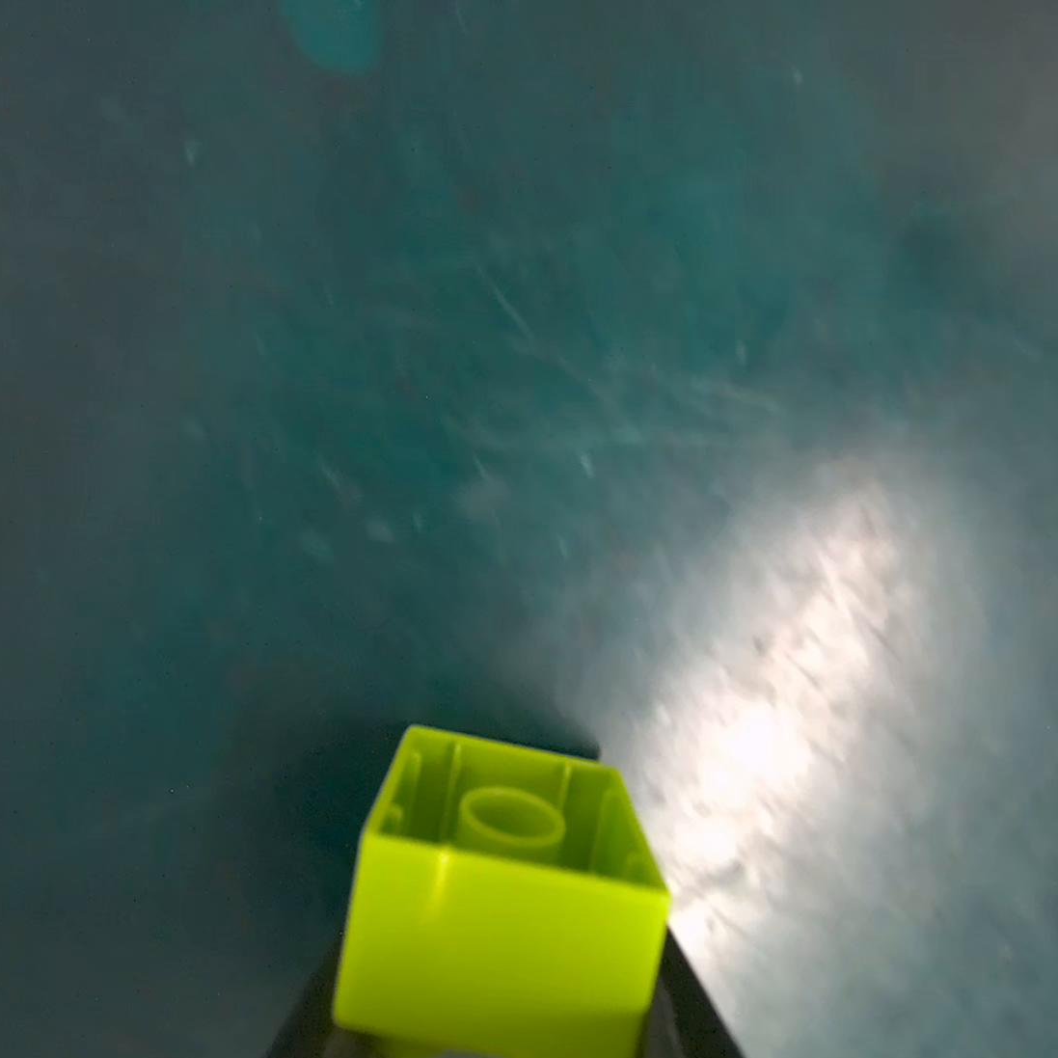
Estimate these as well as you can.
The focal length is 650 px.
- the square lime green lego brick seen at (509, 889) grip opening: 31 mm
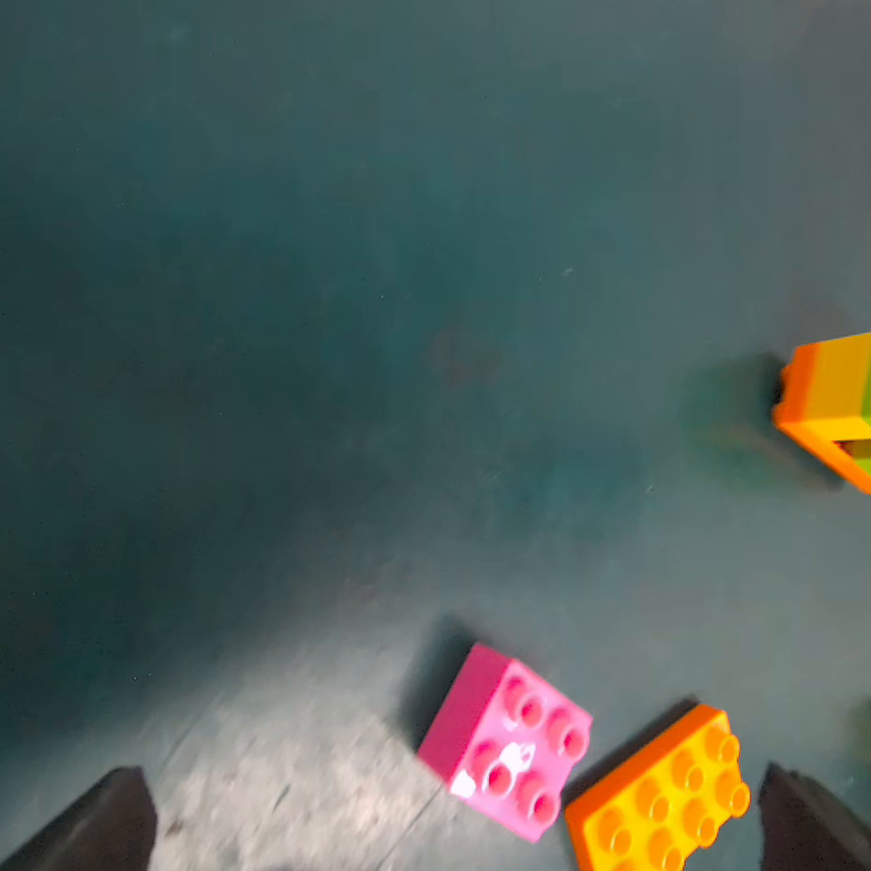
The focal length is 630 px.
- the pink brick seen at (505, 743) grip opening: 36 mm
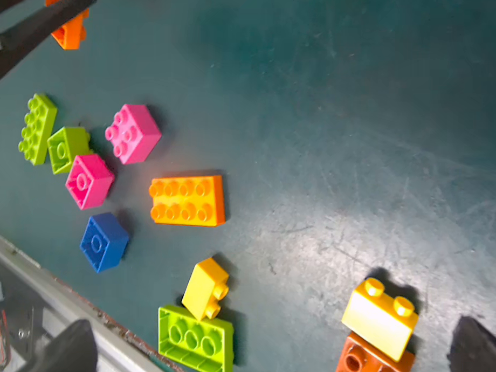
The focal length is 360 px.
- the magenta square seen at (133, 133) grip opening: 40 mm
